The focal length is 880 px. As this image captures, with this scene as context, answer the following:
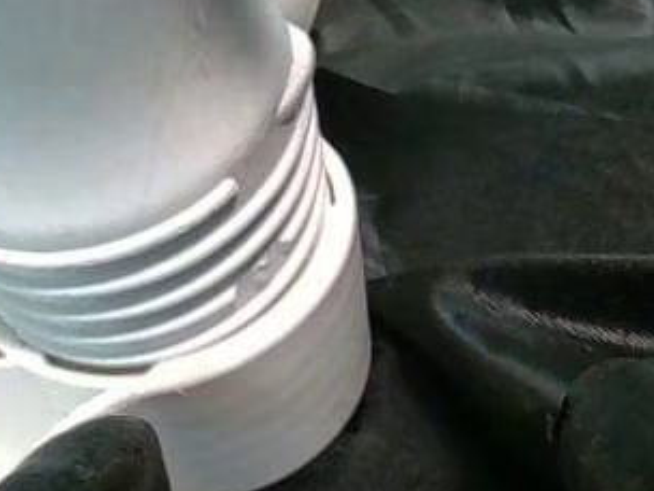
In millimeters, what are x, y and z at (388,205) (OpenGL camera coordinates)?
(12, 7, -166)

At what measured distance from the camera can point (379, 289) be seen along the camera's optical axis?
150 millimetres

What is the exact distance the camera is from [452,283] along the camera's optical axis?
14.5cm

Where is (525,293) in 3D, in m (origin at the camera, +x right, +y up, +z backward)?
(0.032, -0.008, -0.143)

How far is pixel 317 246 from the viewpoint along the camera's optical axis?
11.4 centimetres

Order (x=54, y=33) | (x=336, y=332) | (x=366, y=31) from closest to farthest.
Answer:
(x=54, y=33), (x=336, y=332), (x=366, y=31)

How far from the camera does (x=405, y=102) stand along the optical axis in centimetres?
18.6

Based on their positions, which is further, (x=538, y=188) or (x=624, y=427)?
(x=538, y=188)

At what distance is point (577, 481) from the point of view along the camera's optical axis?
0.10 metres

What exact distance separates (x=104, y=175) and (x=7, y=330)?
3.5 centimetres

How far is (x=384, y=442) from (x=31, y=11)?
0.271ft

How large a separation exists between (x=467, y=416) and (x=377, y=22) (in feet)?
0.36

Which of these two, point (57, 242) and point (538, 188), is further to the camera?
point (538, 188)

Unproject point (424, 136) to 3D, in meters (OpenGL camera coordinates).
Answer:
(0.019, 0.021, -0.177)

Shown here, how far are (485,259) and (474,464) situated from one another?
0.04m

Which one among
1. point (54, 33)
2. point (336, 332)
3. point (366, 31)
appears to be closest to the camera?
point (54, 33)

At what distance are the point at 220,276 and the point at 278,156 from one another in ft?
0.05

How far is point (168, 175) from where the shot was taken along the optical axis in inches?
3.61

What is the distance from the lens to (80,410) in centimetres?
11.1

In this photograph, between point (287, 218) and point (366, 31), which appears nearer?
point (287, 218)

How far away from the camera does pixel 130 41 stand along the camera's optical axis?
0.08m

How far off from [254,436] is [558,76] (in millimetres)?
102

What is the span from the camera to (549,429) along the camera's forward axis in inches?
4.67
